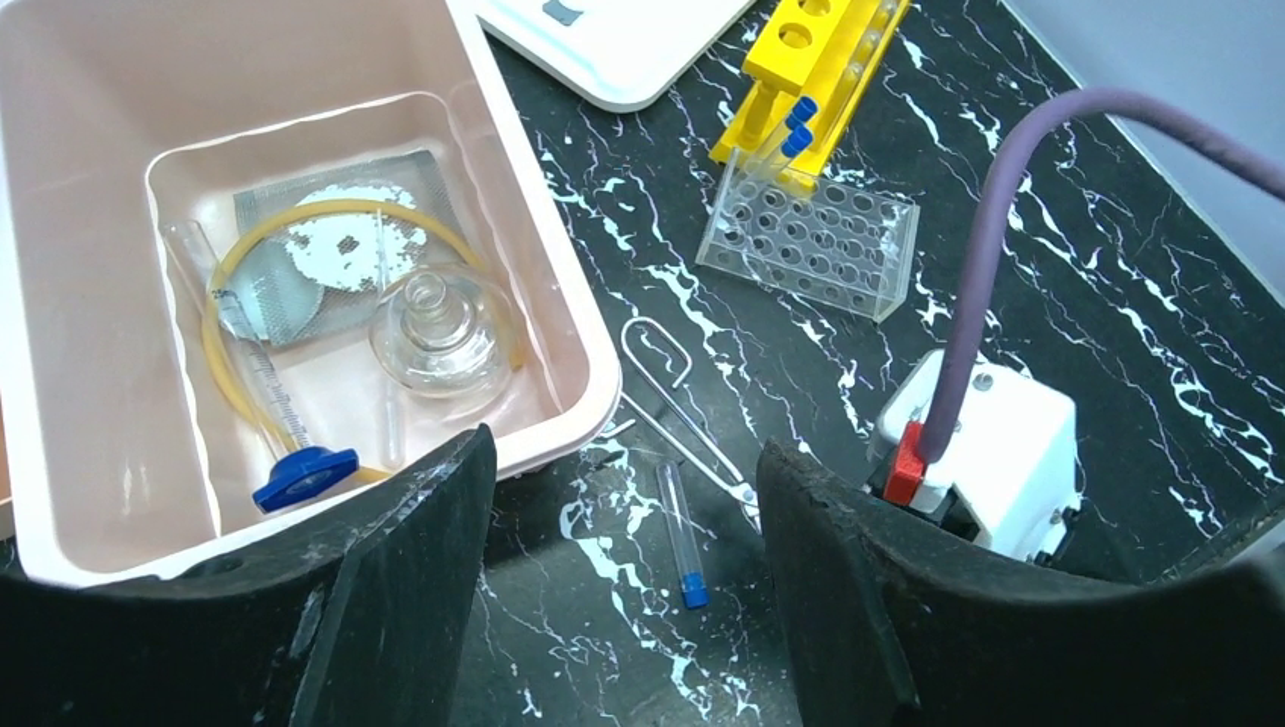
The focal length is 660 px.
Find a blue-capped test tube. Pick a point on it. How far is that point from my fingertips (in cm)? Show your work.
Where the fingertips would meet: at (622, 452), depth ≈ 14.9 cm
Blue-capped test tube: at (667, 473), depth ≈ 39.1 cm
Ahead = object depth - fingertip depth = 39.1 - 14.9 = 24.2 cm
Right of the fingertips ≈ 2.4 cm
Down from the fingertips ≈ 4.3 cm
Distance = √(ahead² + right² + down²) = √(24.2² + 2.4² + 4.3²) = 24.7 cm
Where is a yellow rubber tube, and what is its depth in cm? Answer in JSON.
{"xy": [332, 208], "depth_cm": 39.9}
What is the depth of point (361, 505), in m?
0.102
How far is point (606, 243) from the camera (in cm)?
44.1
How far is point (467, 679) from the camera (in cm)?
34.3
